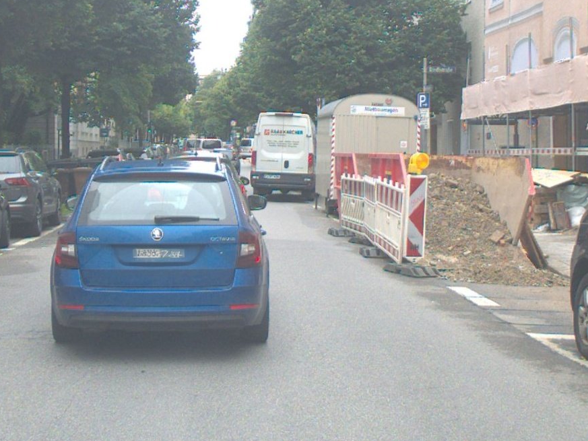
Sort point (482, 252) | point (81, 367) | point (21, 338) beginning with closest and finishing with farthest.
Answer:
point (81, 367)
point (21, 338)
point (482, 252)

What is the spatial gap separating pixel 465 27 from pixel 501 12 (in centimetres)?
1079

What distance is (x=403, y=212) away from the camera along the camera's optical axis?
14676 mm

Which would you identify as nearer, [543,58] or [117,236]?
[117,236]

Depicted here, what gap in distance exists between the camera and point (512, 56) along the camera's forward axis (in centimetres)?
3077

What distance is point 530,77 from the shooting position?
2657cm

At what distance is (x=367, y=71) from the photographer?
40.2m

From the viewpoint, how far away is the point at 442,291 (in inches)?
500

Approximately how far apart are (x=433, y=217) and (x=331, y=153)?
10685mm

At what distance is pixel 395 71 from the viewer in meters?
39.4

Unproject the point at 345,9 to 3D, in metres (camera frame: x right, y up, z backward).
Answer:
(1.87, 7.23, -38.99)

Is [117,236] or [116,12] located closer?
[117,236]

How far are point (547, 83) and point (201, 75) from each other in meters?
53.3

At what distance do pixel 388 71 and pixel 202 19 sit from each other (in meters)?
6.97

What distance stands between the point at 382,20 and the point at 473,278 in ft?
88.5

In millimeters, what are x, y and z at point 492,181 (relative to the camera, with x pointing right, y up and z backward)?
(3167, 604, -17697)

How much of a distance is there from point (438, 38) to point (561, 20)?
43.4 ft

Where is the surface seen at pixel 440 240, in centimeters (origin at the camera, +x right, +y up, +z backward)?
(210, -27, -1596)

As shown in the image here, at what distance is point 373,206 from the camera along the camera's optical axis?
1791 centimetres

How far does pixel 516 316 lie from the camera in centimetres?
1098

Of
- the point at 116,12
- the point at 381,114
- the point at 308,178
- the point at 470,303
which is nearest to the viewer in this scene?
the point at 470,303

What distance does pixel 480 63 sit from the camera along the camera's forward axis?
40.4 m

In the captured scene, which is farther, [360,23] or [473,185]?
[360,23]
